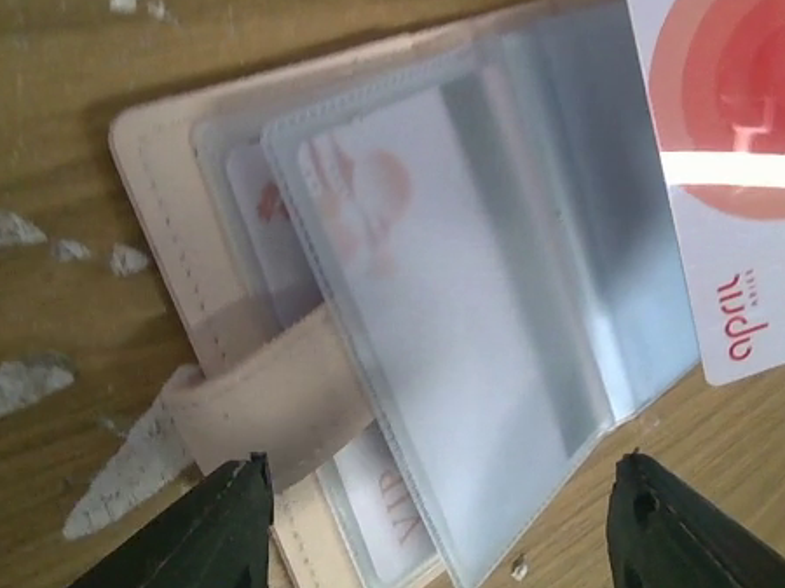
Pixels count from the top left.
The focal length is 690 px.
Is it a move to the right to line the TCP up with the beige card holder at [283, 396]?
nope
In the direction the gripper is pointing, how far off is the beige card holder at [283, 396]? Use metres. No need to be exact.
The approach-axis offset between the TCP and the beige card holder at [283, 396] is 0.02 m.
